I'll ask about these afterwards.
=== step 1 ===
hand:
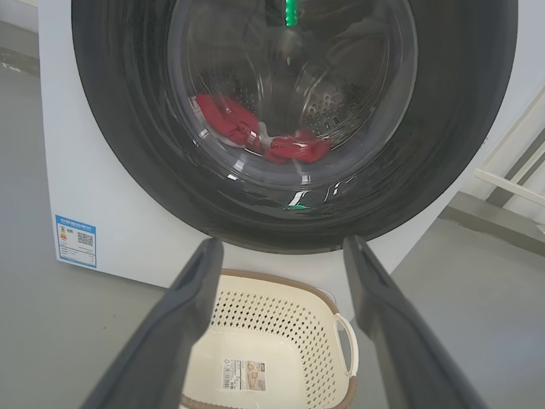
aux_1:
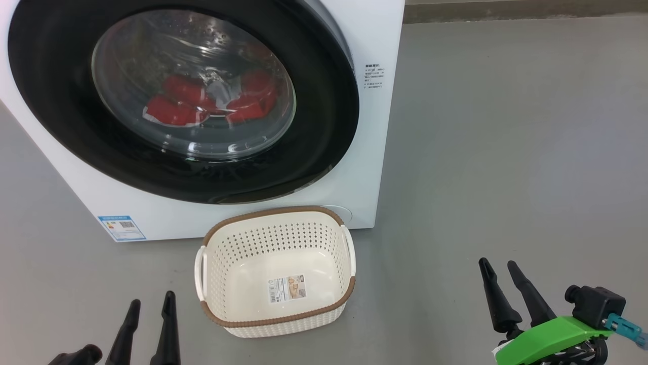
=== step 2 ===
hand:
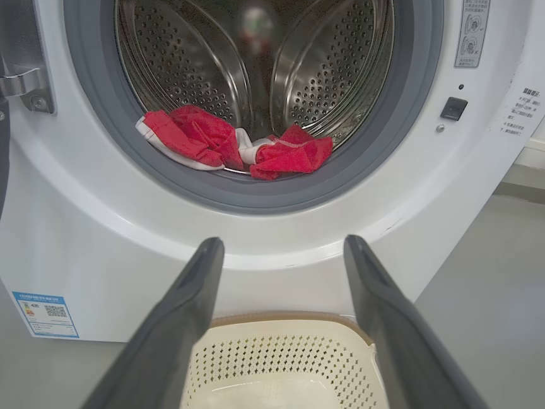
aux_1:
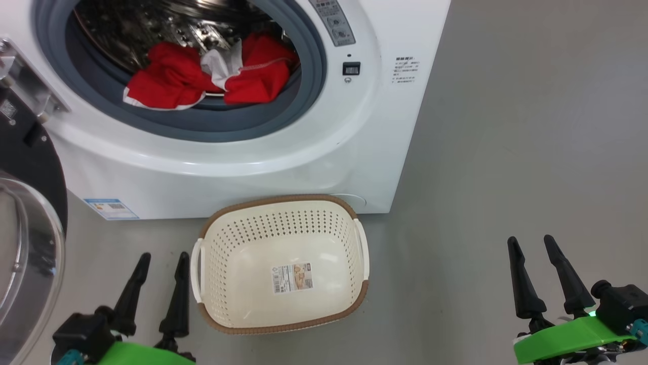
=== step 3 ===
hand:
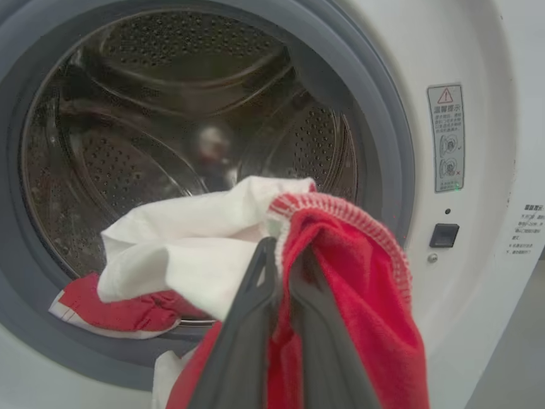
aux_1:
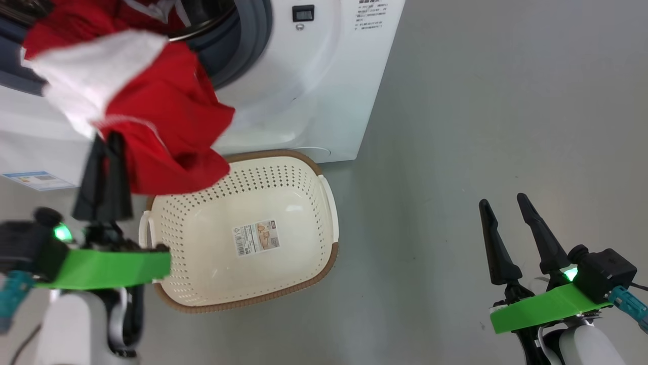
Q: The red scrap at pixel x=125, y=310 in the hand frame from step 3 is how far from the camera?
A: Around 28.4 cm.
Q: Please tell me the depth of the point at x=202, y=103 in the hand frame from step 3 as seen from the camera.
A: Around 45.1 cm.
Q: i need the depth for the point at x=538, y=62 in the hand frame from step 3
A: Around 18.5 cm.
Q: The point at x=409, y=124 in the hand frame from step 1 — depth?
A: Around 35.6 cm.
